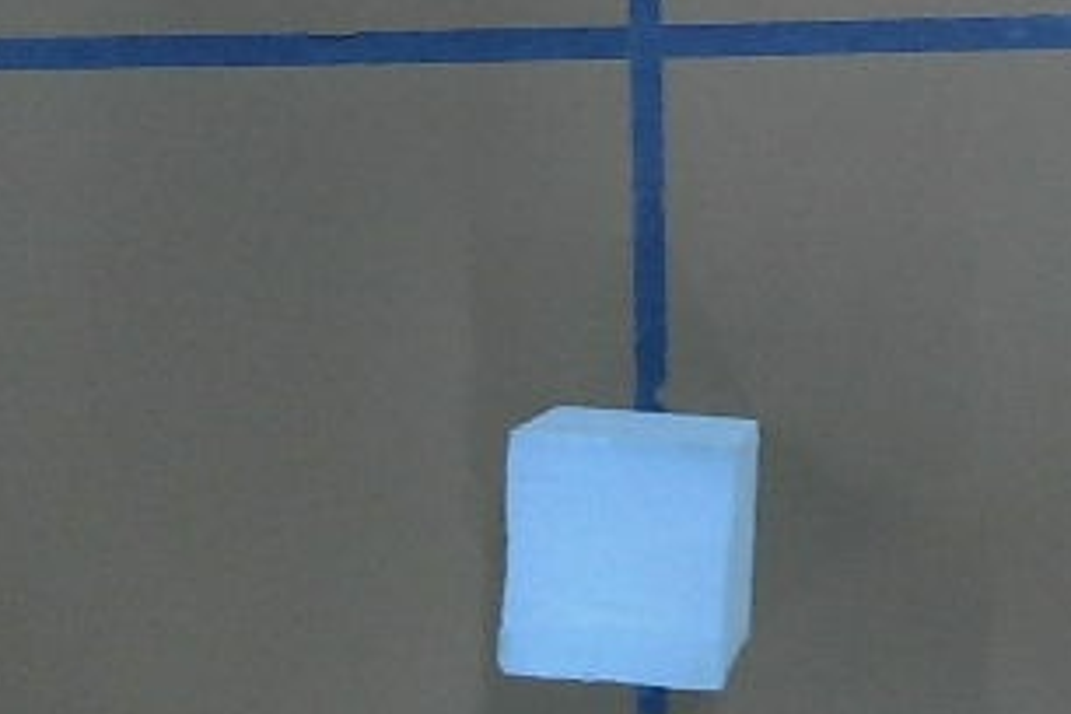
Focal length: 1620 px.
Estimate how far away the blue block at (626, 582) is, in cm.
40.3
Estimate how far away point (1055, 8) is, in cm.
47.3
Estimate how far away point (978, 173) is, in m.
0.47
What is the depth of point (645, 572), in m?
0.40
